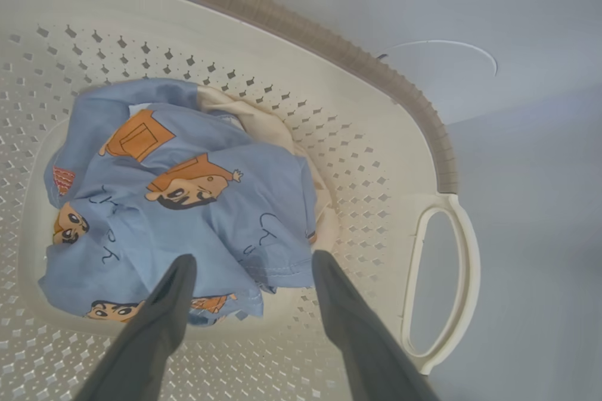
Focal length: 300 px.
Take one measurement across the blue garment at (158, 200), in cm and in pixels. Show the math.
Actual size ≈ 18.1 cm
Endpoints: (48, 196), (313, 207)
Size in the image = √((313 - 48)² + (207 - 196)²) = 265 px
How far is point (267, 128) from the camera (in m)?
0.204
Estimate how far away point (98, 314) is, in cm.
18.9
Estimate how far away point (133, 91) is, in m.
0.181
